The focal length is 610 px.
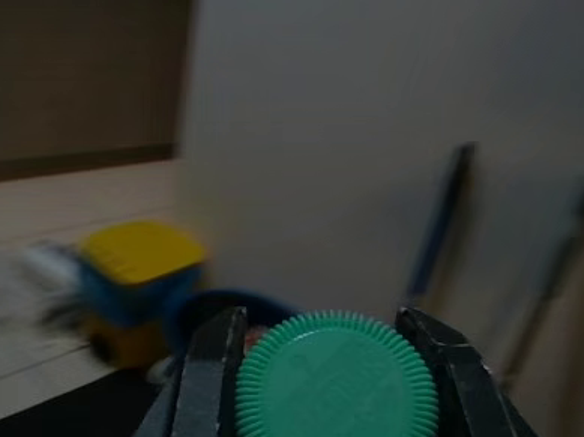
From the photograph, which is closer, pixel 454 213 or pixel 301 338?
pixel 301 338

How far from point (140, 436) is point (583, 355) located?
2.985 ft

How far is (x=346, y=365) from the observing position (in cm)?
8.5

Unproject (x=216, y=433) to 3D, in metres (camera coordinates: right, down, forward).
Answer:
(-0.009, 0.027, 0.074)

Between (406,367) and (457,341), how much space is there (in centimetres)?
1.3

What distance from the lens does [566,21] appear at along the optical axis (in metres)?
0.819

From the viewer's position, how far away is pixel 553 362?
0.889 metres

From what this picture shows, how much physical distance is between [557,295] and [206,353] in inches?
34.18

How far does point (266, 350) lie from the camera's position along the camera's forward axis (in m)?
0.089

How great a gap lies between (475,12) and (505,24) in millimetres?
45

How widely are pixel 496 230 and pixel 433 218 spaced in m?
0.104

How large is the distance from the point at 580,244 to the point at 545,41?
27.6cm

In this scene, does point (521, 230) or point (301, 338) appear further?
point (521, 230)

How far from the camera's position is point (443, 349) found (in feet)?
0.299

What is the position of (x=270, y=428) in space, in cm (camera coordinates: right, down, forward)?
(-0.3, 2.8, 7.9)

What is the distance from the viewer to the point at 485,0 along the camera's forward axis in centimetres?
85.7

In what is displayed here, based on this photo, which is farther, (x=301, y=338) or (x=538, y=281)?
(x=538, y=281)

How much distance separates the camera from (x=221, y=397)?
81 mm

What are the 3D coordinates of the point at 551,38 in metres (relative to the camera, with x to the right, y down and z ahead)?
(0.345, -0.238, 0.827)

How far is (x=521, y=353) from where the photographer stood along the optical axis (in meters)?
0.910

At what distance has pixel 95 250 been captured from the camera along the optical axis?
4.166 ft
